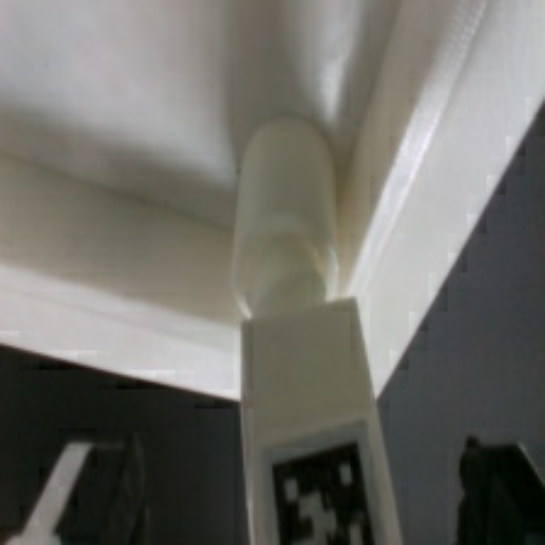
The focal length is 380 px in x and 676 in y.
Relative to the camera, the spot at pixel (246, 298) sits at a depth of 5 in.
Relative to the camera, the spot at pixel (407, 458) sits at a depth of 9 in.
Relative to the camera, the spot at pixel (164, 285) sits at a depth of 5 in.
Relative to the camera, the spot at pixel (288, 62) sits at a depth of 4 in.
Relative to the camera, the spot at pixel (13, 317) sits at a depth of 5 in.
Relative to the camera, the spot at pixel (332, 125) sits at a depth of 5 in.
